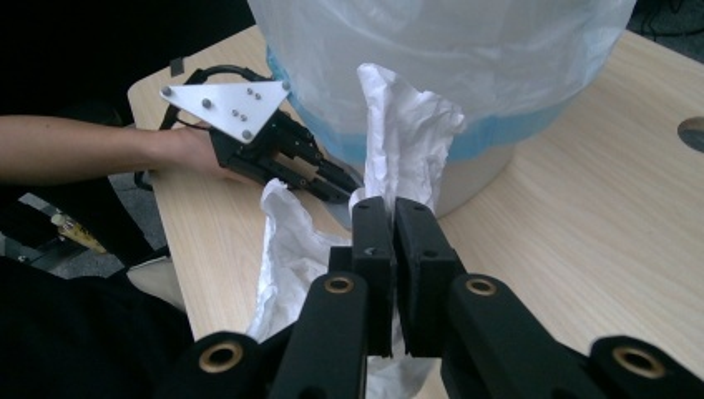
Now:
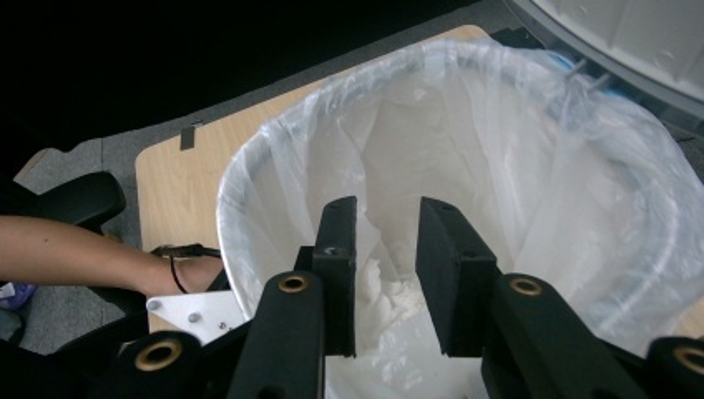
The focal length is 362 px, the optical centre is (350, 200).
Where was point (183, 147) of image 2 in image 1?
[173, 74]
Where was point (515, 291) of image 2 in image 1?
on the gripper
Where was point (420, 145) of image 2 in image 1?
out of view
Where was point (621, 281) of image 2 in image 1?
out of view
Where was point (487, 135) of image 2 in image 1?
out of view
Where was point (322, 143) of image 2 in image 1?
out of view
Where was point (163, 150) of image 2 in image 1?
[154, 80]
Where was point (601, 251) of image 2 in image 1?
out of view
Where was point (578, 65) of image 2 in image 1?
out of view
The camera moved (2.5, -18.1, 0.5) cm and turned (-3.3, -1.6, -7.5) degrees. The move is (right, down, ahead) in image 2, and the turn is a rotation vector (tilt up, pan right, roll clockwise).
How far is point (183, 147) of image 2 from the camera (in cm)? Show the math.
Same point in image 1: (173, 74)
Lens distortion: small
Without the rotation = (173, 74) rotated by (3.3, 1.6, 7.5) degrees = (201, 30)
Shift in y = 30 - 147 = -117 px
Pixels from centre = 30 - 200 = -170 px
Depth = (focal length × move down - pixels from centre × move ahead) / shift = (362 × (-18.1) - (-170) × 0.5) / (-117) = (-6552.2 - (-85)) / (-117) = -6467.2 / (-117) = 55.3 cm
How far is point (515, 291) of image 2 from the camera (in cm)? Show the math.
Same point in image 1: it moves with the camera, so can't triangulate
Depth by eye ≈ 6.6 cm
